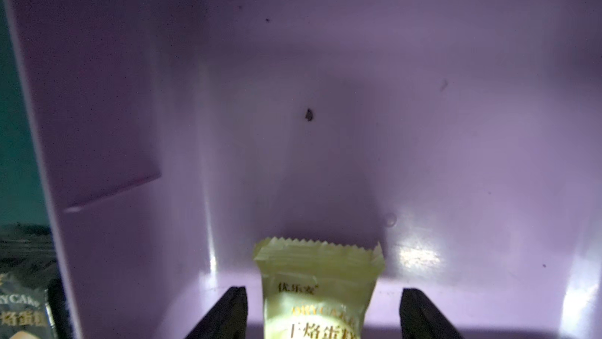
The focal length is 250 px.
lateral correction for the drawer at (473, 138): right
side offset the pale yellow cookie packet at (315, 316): left by 0.004 m
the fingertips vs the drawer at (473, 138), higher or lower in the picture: lower
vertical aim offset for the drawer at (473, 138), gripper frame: up by 0.050 m
